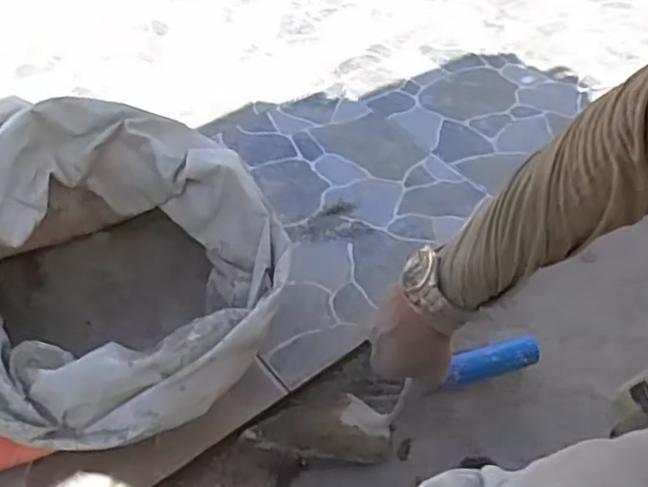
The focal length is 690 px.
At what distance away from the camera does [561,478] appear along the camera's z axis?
0.28m

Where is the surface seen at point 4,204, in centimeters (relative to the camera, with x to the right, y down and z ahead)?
(-27.8, -3.4, 59.7)

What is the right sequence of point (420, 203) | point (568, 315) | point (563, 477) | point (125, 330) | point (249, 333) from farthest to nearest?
point (420, 203) > point (568, 315) > point (125, 330) > point (249, 333) > point (563, 477)

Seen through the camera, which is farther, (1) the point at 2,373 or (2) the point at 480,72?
(2) the point at 480,72

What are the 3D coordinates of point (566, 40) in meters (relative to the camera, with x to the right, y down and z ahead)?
(0.429, -0.359, 1.213)

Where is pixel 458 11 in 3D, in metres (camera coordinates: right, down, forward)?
(0.249, -0.430, 1.271)

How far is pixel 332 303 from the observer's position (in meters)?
0.80

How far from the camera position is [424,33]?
1.20m

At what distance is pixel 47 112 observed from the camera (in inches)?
24.94

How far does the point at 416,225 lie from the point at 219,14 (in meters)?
0.63

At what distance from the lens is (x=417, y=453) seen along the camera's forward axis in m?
0.70

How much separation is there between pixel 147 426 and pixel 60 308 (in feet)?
0.78

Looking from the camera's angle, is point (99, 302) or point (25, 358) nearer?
point (25, 358)

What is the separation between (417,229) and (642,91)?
481 millimetres

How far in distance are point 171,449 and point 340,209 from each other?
382 millimetres

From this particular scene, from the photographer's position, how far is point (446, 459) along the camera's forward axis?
699 mm

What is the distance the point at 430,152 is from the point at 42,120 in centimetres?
55.7

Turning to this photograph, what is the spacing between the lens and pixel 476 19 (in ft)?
4.13

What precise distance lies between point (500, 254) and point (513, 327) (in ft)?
1.08

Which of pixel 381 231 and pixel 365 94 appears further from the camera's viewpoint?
pixel 365 94

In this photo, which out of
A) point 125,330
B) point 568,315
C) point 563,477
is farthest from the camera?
point 568,315

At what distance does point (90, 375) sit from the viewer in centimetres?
51.6

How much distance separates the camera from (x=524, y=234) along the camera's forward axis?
0.50 meters
